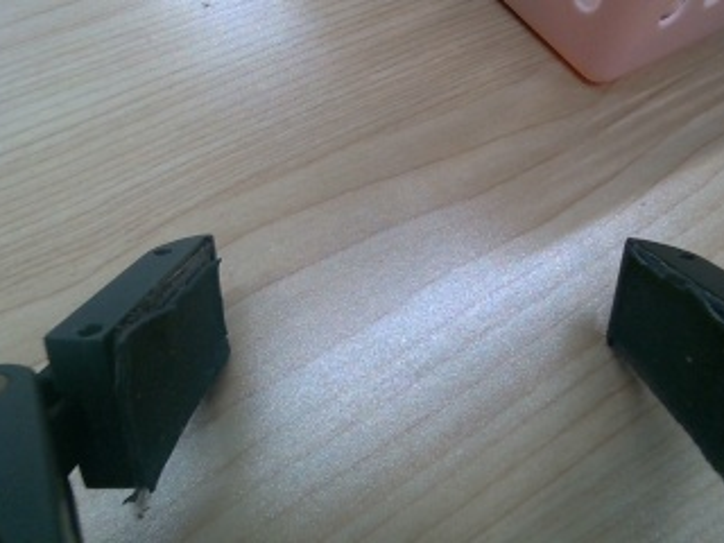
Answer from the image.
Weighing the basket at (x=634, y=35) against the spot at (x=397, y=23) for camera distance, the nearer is the basket at (x=634, y=35).
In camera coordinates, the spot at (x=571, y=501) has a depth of 9 centimeters.
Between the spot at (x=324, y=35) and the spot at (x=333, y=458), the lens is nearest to the spot at (x=333, y=458).
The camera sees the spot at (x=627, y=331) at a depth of 9 centimeters.
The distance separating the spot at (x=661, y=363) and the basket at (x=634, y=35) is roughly 8 centimeters.
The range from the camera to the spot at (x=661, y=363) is 8 centimeters.
